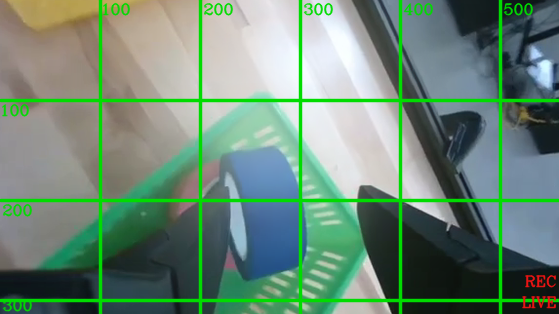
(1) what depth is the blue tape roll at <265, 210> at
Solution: 11.4 centimeters
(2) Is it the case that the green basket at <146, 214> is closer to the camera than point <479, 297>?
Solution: No
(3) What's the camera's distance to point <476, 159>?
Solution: 218.6 centimeters
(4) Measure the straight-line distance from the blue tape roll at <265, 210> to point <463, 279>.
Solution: 6.6 centimeters
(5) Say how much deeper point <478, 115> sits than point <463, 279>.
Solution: 27.0 centimeters
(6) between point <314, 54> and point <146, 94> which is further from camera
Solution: Point <314, 54>
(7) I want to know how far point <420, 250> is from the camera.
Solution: 7.7 centimeters
